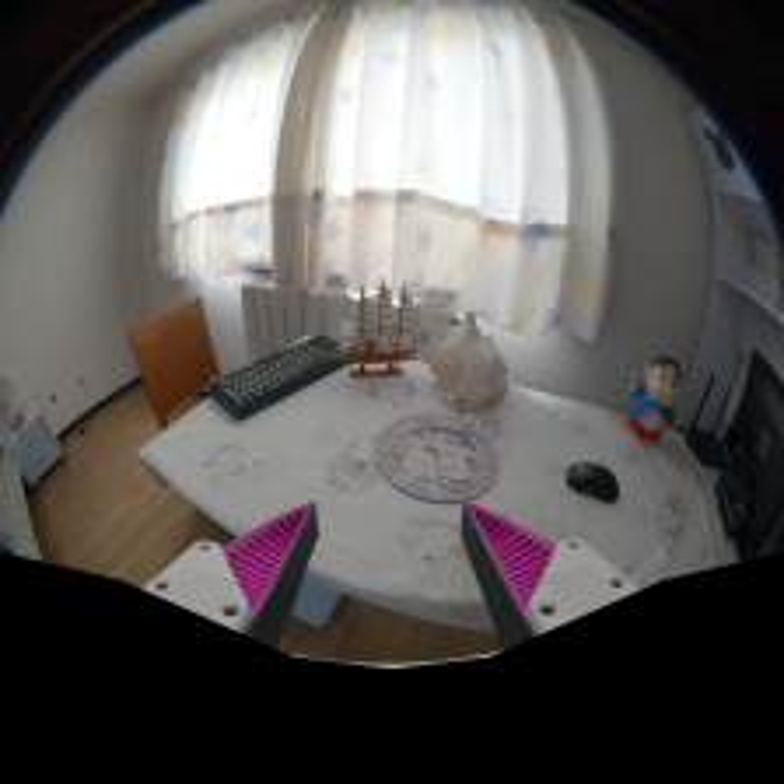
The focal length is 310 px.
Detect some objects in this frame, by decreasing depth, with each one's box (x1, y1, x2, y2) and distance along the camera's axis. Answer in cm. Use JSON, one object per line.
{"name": "white radiator", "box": [242, 284, 452, 360], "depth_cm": 114.2}
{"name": "brown wooden chair", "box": [130, 298, 220, 427], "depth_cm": 88.9}
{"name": "wooden model ship", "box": [340, 280, 427, 378], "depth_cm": 72.6}
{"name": "white conch shell", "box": [430, 312, 508, 410], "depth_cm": 63.2}
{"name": "black keyboard", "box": [210, 336, 346, 420], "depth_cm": 59.7}
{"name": "round purple placemat", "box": [374, 413, 500, 504], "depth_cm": 52.4}
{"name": "black computer mouse", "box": [567, 462, 620, 504], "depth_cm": 44.4}

